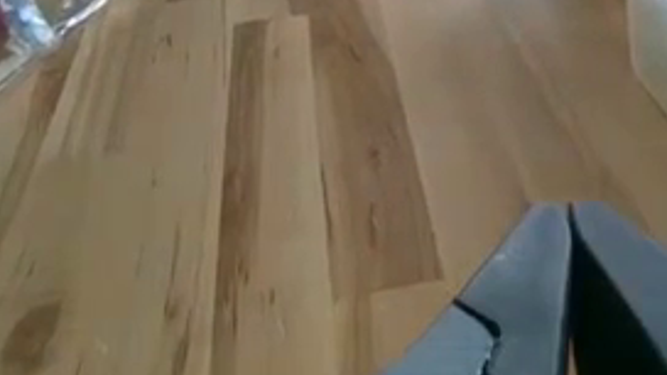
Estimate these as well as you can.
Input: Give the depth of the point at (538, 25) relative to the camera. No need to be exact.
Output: ~45 cm
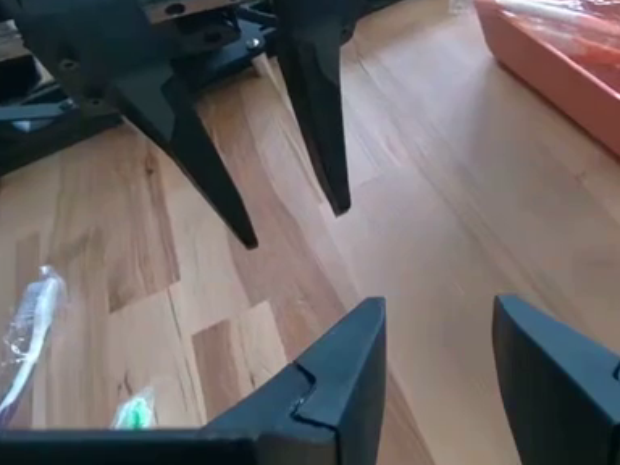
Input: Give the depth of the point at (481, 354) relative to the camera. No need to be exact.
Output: ~23 cm
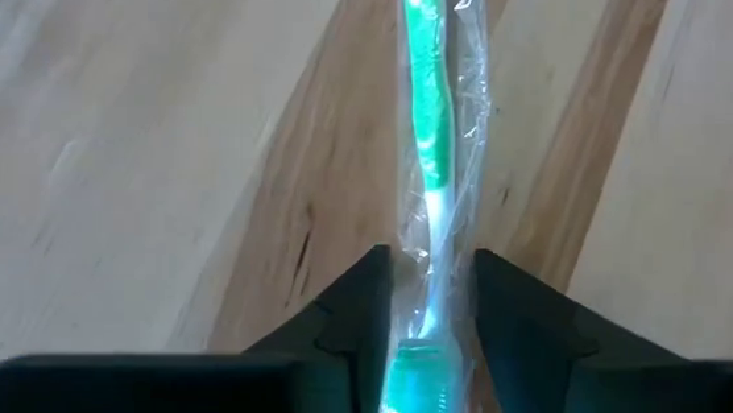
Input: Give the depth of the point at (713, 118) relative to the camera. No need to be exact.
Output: ~12 cm
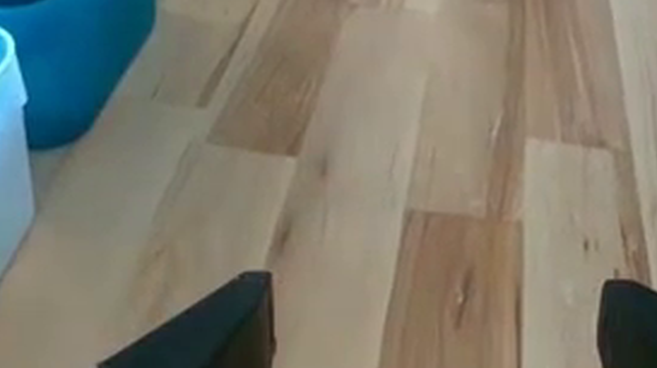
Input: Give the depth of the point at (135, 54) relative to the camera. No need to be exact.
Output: ~35 cm
